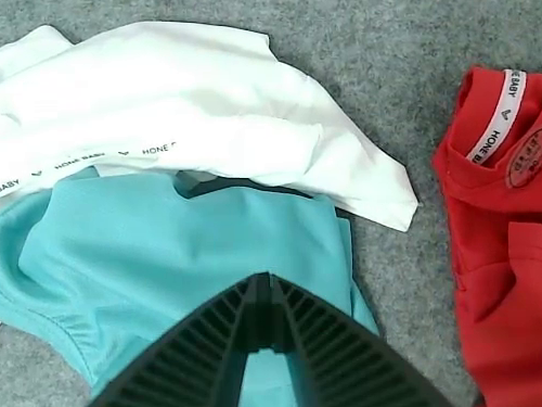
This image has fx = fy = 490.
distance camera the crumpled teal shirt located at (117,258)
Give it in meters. 0.214 m
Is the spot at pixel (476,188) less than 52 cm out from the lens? yes
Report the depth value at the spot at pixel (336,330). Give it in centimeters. 10.4 cm
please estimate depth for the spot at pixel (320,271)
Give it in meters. 0.239 m
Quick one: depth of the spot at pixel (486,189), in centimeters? 24.2 cm
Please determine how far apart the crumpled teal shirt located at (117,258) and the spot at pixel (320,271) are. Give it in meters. 0.094 m
